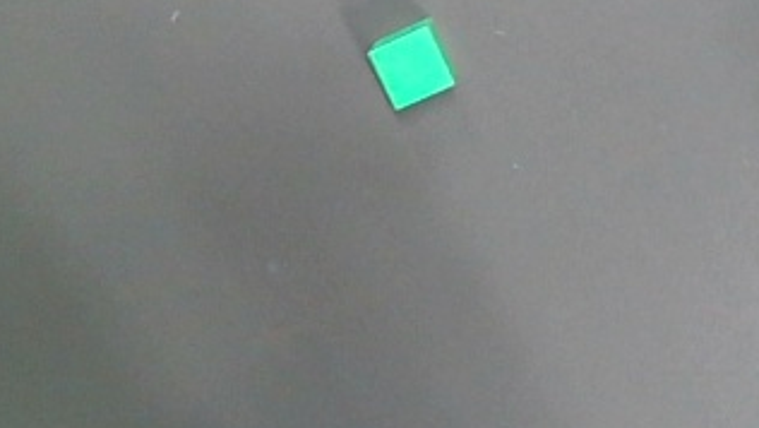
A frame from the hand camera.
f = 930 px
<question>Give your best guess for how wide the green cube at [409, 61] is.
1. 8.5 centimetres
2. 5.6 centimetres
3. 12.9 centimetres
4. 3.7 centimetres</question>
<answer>4. 3.7 centimetres</answer>
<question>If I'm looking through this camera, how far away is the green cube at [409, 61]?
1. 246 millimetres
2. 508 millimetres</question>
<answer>2. 508 millimetres</answer>
